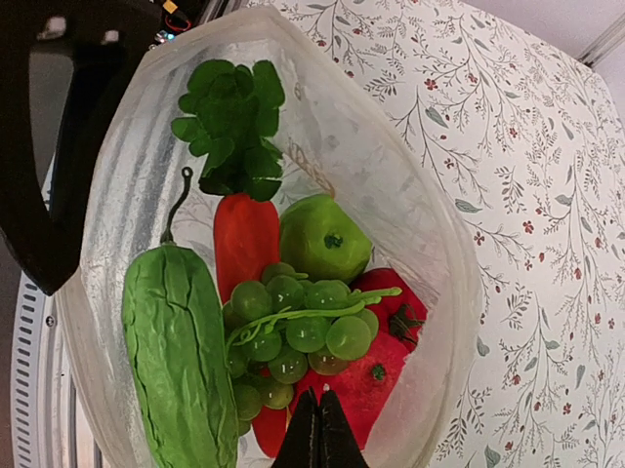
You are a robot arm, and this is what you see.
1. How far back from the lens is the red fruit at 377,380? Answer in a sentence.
From the viewpoint of this photo, the red fruit at 377,380 is 5.9 inches away.
